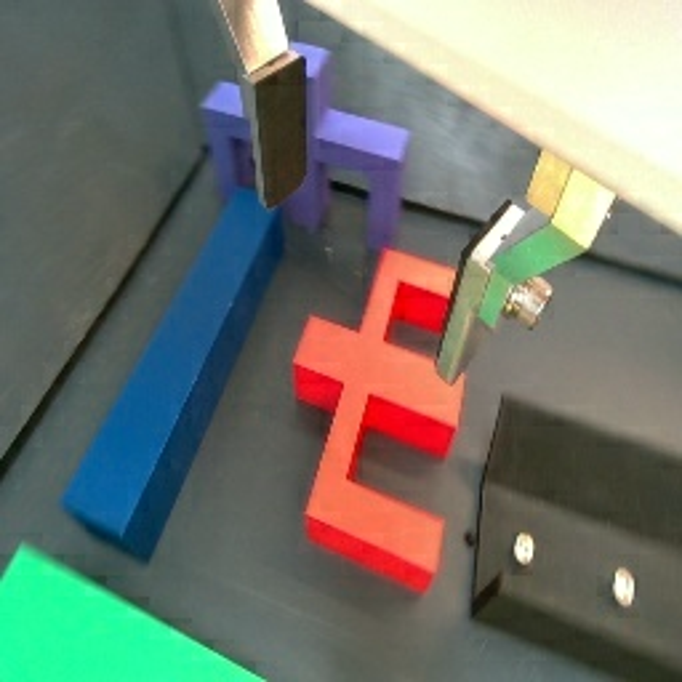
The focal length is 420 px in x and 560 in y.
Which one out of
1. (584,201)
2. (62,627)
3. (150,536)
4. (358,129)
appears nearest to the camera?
(584,201)

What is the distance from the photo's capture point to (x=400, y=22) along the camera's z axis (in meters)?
0.072

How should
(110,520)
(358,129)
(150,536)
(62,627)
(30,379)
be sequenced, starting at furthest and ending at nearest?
1. (358,129)
2. (30,379)
3. (150,536)
4. (110,520)
5. (62,627)

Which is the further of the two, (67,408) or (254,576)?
(67,408)

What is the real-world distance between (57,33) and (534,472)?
15.40 inches

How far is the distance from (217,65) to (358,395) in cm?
28.7

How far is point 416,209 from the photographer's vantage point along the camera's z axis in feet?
1.189

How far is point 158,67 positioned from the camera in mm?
362

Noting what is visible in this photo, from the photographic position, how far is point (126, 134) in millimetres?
332

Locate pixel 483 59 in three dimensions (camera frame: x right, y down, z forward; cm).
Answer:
(2.4, -3.4, 6.5)

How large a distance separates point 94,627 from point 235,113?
0.259m

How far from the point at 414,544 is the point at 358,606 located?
0.138 feet

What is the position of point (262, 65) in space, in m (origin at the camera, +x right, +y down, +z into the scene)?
(-0.023, -0.067, 0.133)

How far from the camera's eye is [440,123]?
344 mm

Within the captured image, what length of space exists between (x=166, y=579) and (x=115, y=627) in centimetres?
4.4

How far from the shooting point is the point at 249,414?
10.60 inches

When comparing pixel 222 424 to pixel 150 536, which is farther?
pixel 222 424

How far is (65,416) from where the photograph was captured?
0.872 feet

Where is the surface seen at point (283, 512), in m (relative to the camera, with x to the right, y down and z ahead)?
(-0.028, 0.073, 0.239)

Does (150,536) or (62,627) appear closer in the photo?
(62,627)

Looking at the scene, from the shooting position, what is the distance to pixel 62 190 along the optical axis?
29.0 centimetres

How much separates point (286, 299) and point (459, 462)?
0.491 ft

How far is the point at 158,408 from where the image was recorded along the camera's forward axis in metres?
0.228
